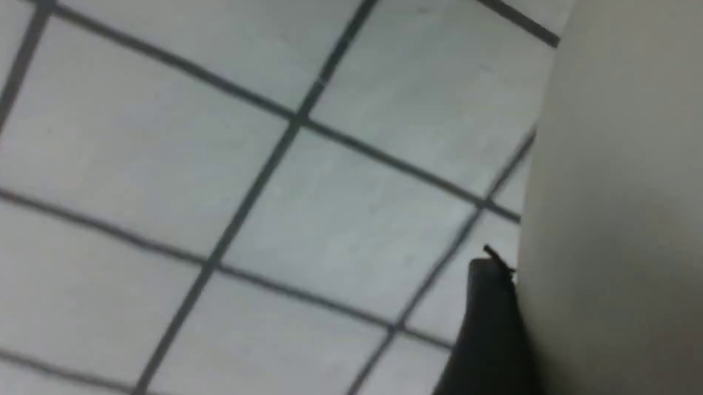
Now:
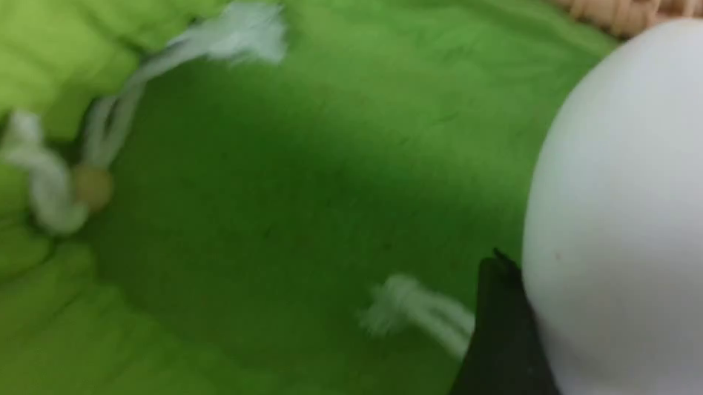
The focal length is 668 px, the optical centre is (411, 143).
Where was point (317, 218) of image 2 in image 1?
out of view
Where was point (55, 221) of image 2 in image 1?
out of view
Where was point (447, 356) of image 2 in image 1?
on the gripper
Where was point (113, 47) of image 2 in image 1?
out of view
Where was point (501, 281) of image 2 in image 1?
on the gripper
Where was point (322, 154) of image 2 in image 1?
out of view
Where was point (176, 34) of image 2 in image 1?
out of view
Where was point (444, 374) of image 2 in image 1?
on the gripper
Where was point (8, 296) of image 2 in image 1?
out of view
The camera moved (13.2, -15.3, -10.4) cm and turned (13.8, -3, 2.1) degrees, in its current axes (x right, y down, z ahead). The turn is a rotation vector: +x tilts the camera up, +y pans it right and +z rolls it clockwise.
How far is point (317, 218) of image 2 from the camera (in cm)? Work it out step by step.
Same point in image 1: out of view, so can't triangulate
Estimated depth: about 22.4 cm
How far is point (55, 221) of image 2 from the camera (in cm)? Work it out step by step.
Same point in image 1: out of view, so can't triangulate
Estimated depth: about 18.2 cm
